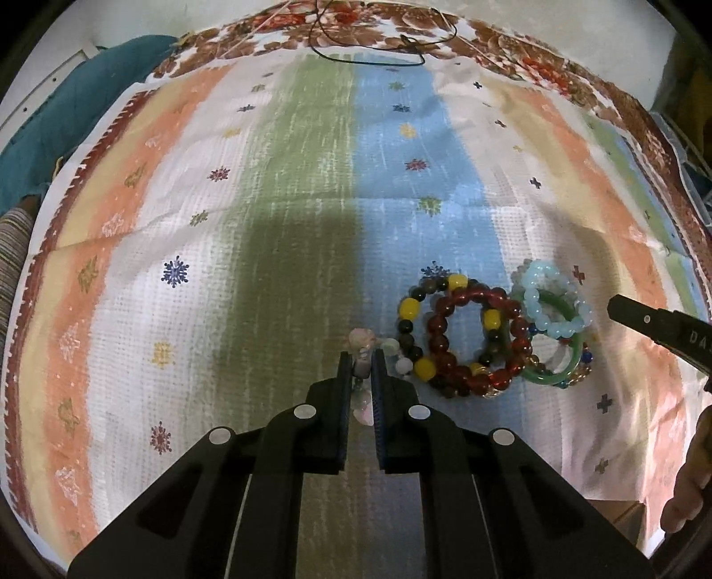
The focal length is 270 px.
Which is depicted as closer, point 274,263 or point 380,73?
point 274,263

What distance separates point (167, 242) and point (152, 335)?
0.254 feet

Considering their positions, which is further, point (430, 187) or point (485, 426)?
point (430, 187)

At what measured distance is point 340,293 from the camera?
0.174 m

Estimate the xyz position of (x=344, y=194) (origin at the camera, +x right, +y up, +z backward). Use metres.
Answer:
(-0.013, 0.079, -0.207)

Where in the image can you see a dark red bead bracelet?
(471, 338)

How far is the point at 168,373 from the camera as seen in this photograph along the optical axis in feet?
0.459

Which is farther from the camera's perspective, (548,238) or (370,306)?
(548,238)

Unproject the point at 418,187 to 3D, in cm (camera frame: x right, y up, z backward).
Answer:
(4.8, 8.9, -21.3)

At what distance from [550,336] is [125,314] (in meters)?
0.317

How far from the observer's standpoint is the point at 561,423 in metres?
0.141

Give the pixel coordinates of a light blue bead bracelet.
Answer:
[553,296]

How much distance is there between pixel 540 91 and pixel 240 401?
71.1 centimetres

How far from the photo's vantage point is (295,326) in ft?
0.534

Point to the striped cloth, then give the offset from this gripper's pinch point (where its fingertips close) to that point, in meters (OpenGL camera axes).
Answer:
[311,187], offset (-0.040, 0.121, -0.078)

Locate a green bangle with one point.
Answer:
[552, 378]

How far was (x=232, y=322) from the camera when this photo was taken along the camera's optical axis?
0.159 m

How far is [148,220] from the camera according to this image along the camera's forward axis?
189 millimetres

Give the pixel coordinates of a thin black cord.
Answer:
[380,59]

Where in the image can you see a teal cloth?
(53, 124)

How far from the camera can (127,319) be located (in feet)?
0.488

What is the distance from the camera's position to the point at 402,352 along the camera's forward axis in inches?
6.40

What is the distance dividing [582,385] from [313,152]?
0.998 ft
